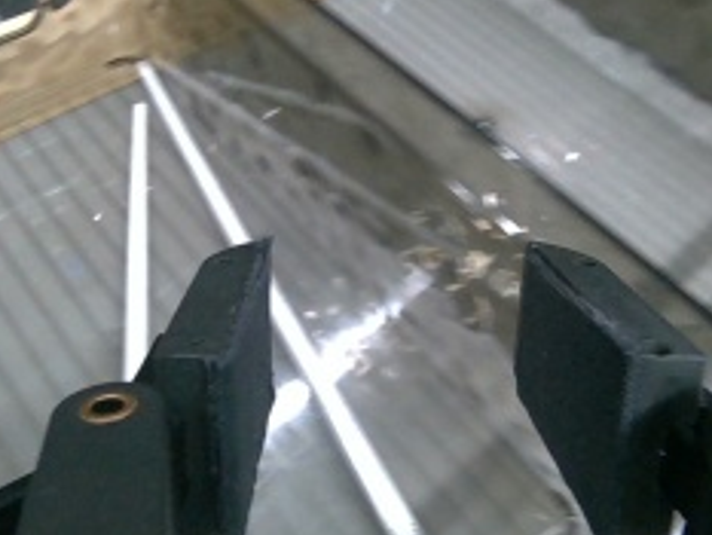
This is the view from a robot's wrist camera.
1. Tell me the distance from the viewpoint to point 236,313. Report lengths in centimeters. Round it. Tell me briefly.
Point 236,313 sits 8 cm from the camera.
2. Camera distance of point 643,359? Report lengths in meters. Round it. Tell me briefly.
Point 643,359 has a depth from the camera of 0.07 m.
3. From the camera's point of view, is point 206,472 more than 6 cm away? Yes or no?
Yes.
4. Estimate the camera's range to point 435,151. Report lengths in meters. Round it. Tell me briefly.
In camera coordinates, point 435,151 has a depth of 0.18 m.
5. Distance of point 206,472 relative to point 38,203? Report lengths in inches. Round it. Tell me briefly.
Point 38,203 and point 206,472 sit about 8 in from each other.
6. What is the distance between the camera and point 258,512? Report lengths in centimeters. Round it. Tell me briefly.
The distance between the lens and point 258,512 is 19 cm.
